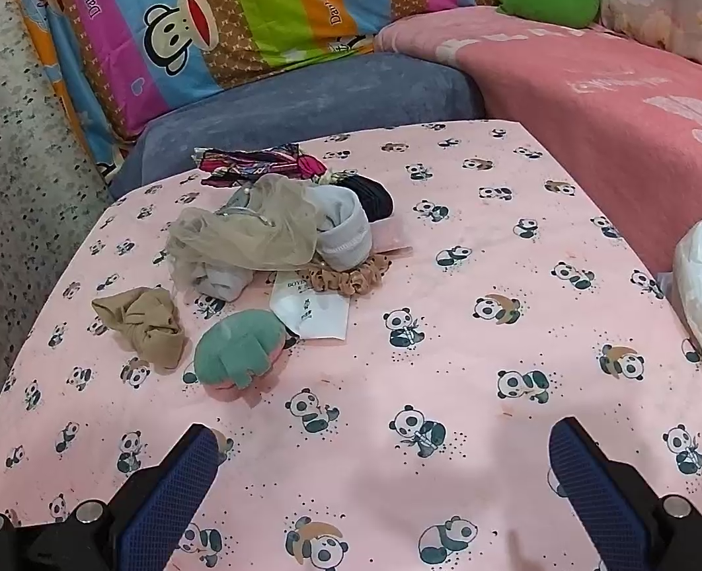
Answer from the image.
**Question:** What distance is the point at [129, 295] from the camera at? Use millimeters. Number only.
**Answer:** 332

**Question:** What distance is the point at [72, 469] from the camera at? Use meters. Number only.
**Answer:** 0.249

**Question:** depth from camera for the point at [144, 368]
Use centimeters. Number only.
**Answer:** 31.6

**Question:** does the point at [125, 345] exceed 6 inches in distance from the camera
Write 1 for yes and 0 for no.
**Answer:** 1

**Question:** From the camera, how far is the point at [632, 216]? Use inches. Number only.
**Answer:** 19.1

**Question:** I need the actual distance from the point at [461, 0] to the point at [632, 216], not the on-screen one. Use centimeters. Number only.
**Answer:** 96.4

